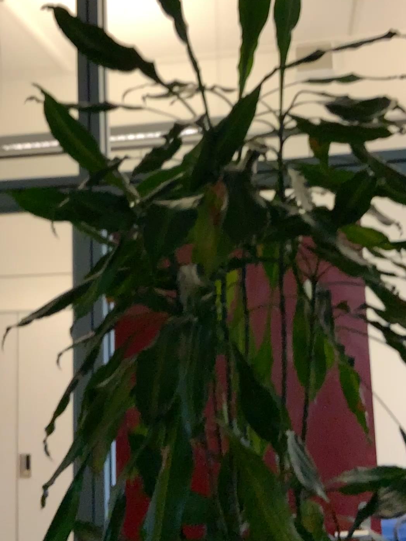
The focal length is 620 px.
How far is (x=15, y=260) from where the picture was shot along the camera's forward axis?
4.26 meters

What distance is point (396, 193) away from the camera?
1014mm

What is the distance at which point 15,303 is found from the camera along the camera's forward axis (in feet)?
12.7

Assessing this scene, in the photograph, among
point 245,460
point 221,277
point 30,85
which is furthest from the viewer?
point 30,85

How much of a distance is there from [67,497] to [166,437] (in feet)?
0.71

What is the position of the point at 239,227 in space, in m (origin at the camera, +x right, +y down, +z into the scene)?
(0.05, -0.06, 0.89)

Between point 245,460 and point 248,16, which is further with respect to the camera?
point 248,16

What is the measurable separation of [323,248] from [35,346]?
9.64ft

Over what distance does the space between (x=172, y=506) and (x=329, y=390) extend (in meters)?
1.49

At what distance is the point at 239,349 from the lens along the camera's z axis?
111cm

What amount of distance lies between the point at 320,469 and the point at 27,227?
299 centimetres

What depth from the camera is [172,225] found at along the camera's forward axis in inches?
31.1

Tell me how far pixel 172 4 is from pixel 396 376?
3217 millimetres

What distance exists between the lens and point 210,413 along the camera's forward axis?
3.47ft

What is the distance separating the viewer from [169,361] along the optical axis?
86 cm

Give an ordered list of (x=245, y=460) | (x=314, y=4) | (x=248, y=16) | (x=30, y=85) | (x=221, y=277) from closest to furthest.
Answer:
(x=245, y=460), (x=221, y=277), (x=248, y=16), (x=314, y=4), (x=30, y=85)

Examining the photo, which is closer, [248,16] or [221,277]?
[221,277]

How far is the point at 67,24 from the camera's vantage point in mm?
912

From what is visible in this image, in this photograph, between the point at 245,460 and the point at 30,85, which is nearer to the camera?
the point at 245,460

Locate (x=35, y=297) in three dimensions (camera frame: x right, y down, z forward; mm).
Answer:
(-1048, 170, 3910)

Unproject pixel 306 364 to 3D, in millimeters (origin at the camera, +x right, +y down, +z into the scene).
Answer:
(226, 206, 1375)

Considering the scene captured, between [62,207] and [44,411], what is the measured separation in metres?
2.76

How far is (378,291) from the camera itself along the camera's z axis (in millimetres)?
920
